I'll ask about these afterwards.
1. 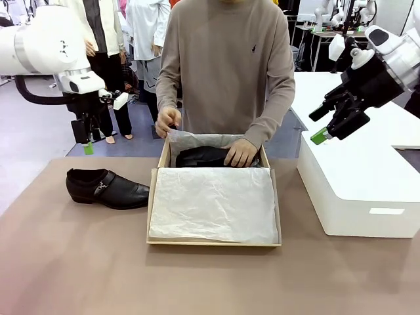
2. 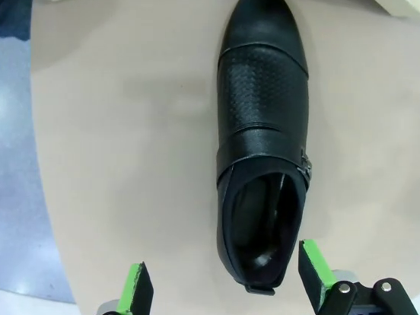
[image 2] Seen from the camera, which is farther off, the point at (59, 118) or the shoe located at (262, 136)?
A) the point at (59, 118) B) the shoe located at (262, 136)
A)
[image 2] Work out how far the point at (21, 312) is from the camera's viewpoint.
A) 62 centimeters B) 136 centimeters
B)
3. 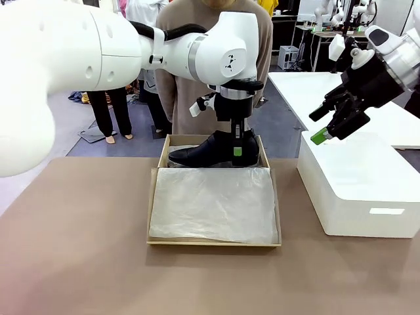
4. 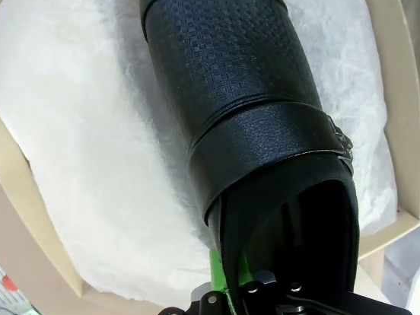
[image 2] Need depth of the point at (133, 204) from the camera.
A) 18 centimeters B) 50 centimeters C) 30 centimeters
C)
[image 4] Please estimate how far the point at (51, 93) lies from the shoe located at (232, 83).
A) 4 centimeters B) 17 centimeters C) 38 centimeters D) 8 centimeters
B)
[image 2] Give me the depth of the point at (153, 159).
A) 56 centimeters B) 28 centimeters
B)
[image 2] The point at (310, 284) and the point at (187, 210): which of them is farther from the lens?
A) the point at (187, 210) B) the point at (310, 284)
A)
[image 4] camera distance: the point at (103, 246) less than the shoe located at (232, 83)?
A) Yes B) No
B)
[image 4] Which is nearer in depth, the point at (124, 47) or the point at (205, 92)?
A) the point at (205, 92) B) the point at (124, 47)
A)
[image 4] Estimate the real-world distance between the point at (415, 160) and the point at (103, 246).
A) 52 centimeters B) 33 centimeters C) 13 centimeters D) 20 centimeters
B)
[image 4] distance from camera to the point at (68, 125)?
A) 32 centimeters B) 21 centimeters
B)
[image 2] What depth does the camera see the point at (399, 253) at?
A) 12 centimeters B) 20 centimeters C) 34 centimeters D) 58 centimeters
C)
